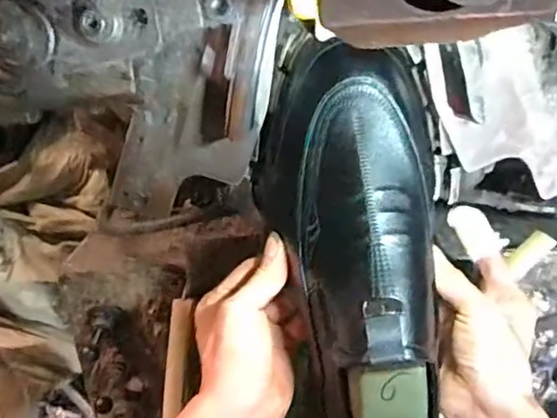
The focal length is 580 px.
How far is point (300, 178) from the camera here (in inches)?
15.38

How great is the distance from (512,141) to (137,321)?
1.683 ft

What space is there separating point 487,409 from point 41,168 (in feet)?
4.181

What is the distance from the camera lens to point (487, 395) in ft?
1.243

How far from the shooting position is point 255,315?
39.6cm

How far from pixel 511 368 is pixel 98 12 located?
0.333 meters

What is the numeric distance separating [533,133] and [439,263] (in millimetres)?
114

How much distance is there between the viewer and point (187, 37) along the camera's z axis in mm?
380

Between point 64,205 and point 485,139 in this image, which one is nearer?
point 485,139

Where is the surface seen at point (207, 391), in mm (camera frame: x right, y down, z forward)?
(-47, 123, 387)

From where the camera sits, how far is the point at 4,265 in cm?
153.4

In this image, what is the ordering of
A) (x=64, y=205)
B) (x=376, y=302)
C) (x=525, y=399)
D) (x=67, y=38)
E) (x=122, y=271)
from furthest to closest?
(x=64, y=205) > (x=122, y=271) > (x=525, y=399) > (x=376, y=302) > (x=67, y=38)

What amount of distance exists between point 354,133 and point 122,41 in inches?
5.92

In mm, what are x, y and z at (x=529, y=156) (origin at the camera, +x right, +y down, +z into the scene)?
(181, -38, 413)

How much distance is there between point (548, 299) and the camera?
2.274 ft

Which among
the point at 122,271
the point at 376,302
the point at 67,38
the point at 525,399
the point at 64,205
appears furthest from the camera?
the point at 64,205

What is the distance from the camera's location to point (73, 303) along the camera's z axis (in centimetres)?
74.0

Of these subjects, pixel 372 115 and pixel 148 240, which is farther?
pixel 148 240

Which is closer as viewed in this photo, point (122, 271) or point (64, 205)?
point (122, 271)

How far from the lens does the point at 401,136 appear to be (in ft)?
1.240

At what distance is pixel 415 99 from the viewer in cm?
40.3

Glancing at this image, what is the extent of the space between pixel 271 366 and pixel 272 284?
0.057 meters

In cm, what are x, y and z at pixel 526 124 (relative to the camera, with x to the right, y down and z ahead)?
(17.4, -5.9, 40.5)
